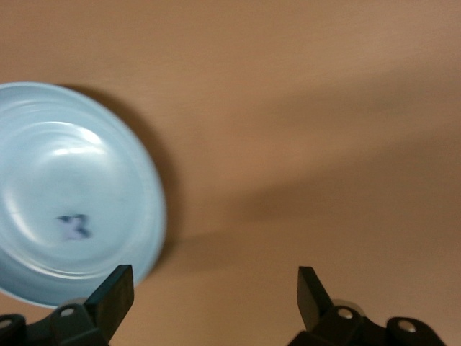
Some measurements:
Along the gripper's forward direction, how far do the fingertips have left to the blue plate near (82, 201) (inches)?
approximately 3.6 in
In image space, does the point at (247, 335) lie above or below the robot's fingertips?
below
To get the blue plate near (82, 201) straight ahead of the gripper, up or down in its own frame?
up
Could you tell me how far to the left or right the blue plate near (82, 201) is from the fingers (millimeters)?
126 mm left
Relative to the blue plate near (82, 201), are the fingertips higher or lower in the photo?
lower
